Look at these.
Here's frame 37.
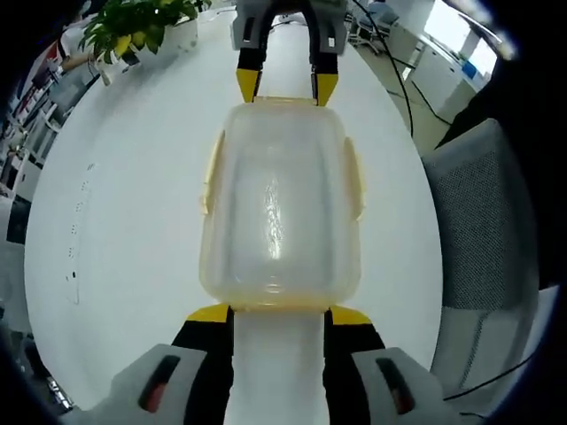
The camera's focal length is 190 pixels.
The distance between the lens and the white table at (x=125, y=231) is 0.184 metres.
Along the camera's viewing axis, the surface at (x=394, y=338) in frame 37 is 0.160 metres out.
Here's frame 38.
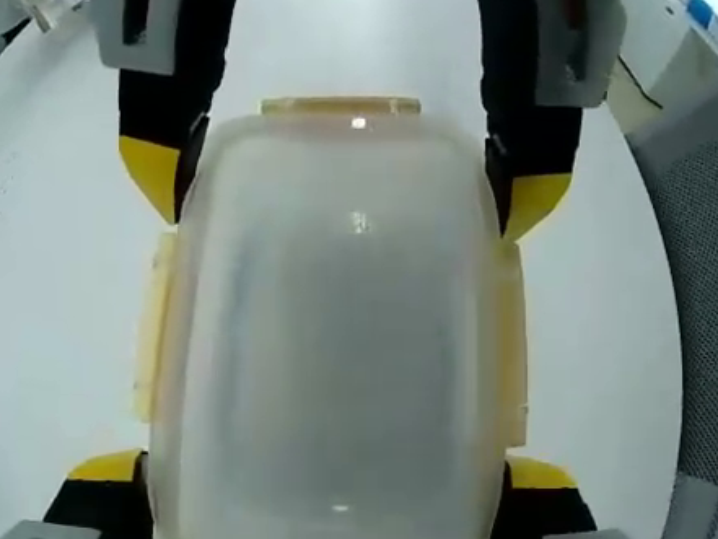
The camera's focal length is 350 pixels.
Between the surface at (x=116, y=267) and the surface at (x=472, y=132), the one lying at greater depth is the surface at (x=472, y=132).
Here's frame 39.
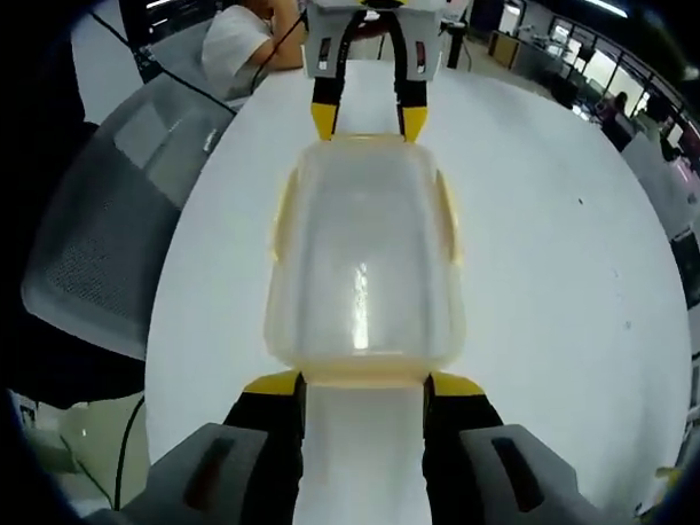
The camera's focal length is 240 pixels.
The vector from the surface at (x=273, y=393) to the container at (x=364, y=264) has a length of 0.115 metres.
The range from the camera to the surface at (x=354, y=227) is 0.191 metres.
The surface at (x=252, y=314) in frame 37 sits 0.167 metres from the camera.
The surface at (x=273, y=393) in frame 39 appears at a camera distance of 0.083 metres.
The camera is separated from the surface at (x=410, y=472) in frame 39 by 0.131 metres.
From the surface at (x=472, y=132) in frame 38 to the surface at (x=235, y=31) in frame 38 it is 0.234 metres.
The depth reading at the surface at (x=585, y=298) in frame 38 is 0.173 metres.
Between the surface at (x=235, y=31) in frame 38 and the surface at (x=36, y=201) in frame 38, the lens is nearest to the surface at (x=36, y=201) in frame 38.
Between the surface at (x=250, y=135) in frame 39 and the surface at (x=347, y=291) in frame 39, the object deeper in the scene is the surface at (x=250, y=135) in frame 39.
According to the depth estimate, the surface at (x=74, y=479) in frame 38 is 0.055 metres from the camera.
